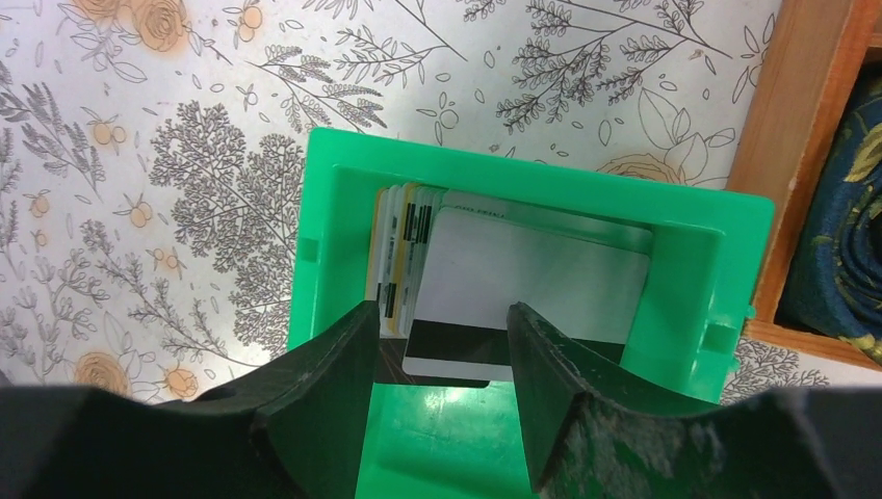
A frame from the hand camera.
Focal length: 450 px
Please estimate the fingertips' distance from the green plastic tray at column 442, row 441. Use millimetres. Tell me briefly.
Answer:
Roughly 96 millimeters.
